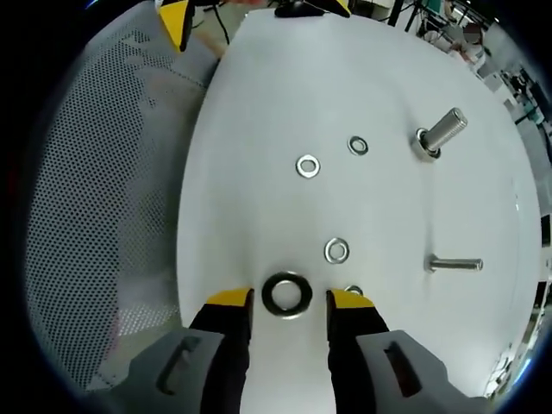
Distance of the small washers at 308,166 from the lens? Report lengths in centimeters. 14
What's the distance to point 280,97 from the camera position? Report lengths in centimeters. 16
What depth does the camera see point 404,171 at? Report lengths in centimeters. 14
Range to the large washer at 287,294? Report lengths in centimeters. 12
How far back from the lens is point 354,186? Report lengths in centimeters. 14
